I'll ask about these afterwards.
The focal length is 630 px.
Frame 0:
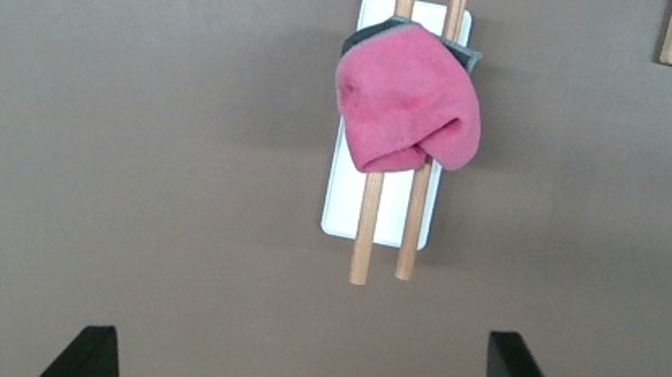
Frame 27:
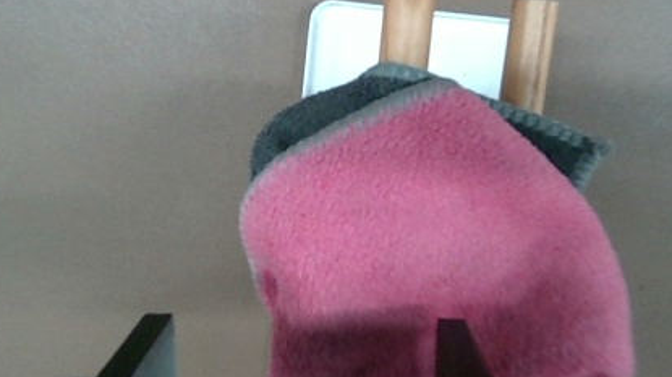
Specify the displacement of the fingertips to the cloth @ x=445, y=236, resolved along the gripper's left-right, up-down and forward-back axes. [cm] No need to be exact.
Right by 4 centimetres, up by 4 centimetres, back by 0 centimetres

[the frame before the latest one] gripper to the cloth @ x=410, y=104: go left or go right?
Right

